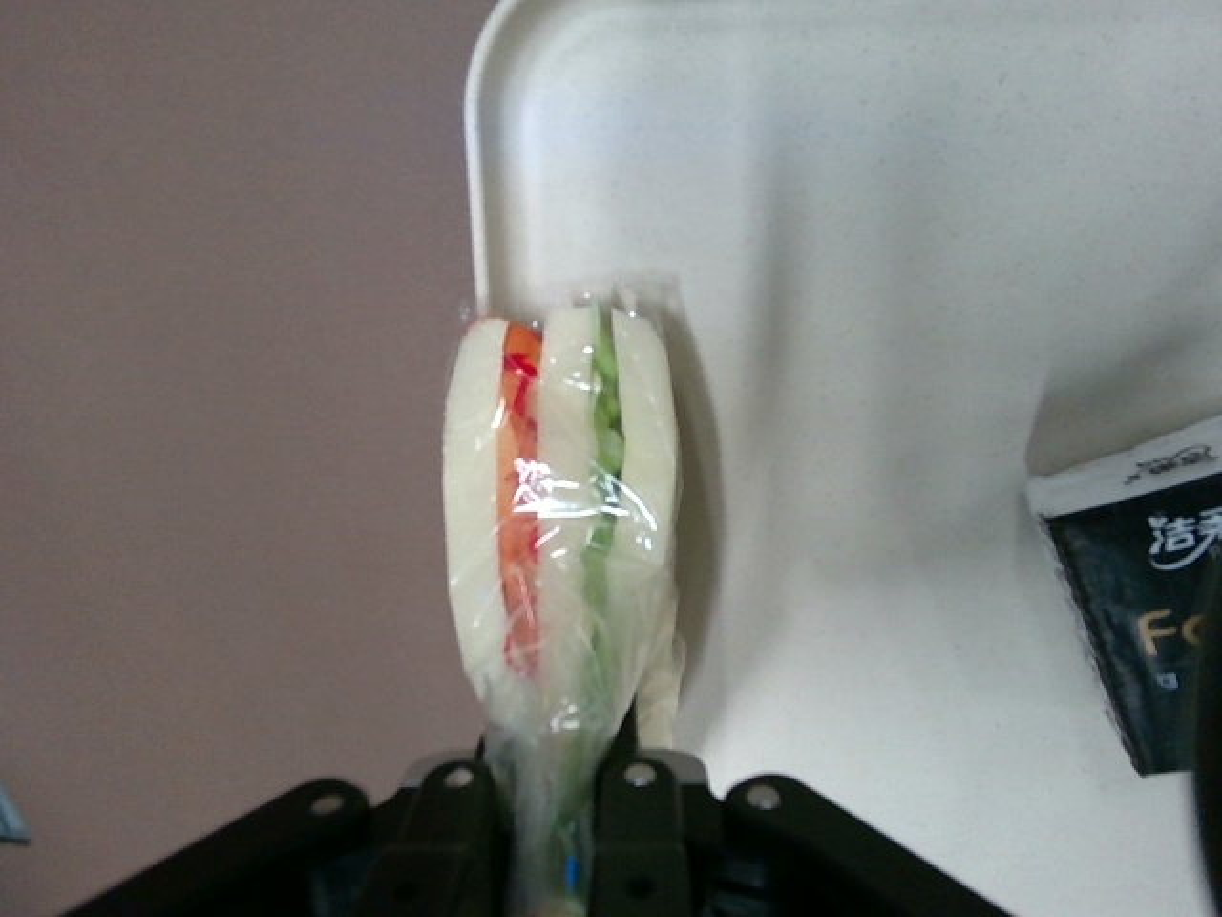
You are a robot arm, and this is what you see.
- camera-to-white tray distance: 16.1 centimetres
